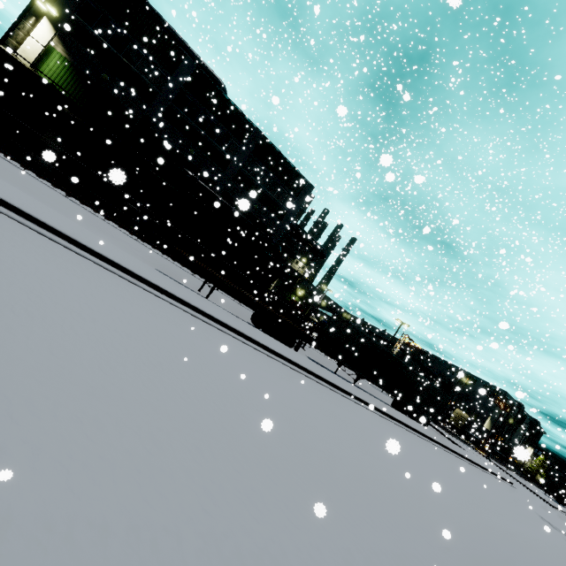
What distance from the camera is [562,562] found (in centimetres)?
1123

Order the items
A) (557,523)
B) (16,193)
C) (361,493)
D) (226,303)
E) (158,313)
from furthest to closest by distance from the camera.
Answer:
(557,523)
(226,303)
(16,193)
(158,313)
(361,493)

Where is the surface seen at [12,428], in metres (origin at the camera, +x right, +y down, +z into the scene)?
(-2.34, 1.26, 2.45)

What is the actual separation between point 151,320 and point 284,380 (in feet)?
16.4

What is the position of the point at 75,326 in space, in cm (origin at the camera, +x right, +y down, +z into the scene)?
(-334, 70, 455)

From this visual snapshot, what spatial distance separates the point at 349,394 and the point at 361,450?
290 inches

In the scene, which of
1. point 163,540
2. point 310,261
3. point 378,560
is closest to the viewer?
point 163,540

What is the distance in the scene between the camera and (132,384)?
4.09 metres

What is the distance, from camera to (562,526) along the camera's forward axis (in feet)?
77.8

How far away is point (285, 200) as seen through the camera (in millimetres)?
32000

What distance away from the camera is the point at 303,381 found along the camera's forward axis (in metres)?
10.9

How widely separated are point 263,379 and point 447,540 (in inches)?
213

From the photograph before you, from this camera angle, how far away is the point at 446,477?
12188mm

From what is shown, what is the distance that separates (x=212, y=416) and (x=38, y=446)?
2.56 metres

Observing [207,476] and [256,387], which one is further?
[256,387]

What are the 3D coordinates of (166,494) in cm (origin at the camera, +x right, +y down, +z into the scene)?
(-115, 209, 279)

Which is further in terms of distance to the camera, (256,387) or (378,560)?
(256,387)

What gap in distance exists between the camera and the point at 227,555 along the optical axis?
262 cm

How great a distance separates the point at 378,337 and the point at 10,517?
257ft

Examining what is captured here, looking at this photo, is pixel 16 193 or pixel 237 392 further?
pixel 16 193

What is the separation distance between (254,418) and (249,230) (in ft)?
83.1

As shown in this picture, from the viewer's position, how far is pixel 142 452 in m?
3.08

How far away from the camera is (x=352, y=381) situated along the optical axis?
26.1 meters
